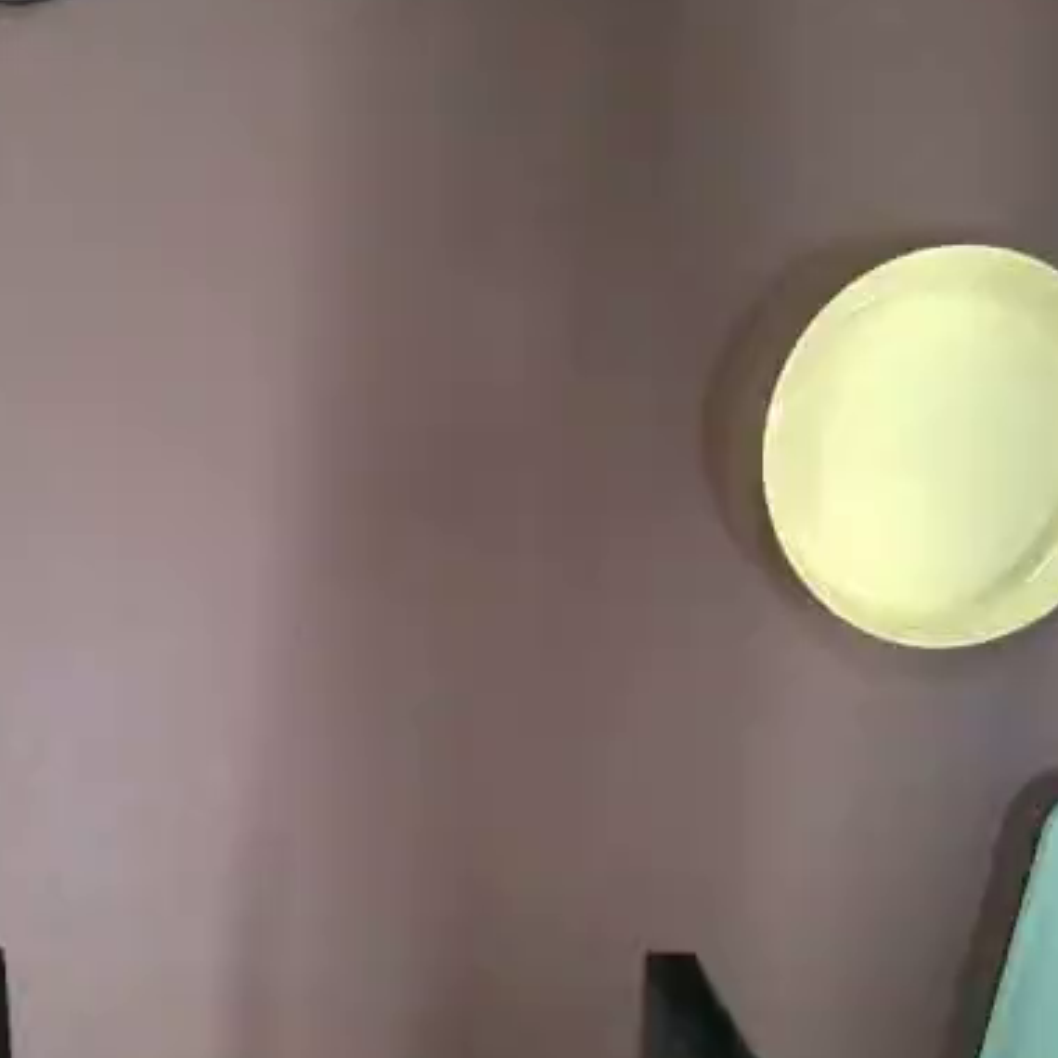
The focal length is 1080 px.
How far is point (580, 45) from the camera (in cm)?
48.2
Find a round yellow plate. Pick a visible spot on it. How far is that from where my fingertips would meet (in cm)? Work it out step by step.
Where the fingertips would meet: pixel (331, 970), depth: about 15.6 cm
Round yellow plate: pixel (956, 421), depth: about 51.3 cm
Ahead = object depth - fingertip depth = 51.3 - 15.6 = 35.7 cm
Right of the fingertips: about 28.0 cm
Down from the fingertips: about -14.5 cm
Straight-line distance = sqrt(ahead^2 + right^2 + down^2) = sqrt(35.7^2 + 28.0^2 + (-14.5)^2) = 47.6 cm
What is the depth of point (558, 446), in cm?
50.6
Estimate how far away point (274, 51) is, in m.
0.473
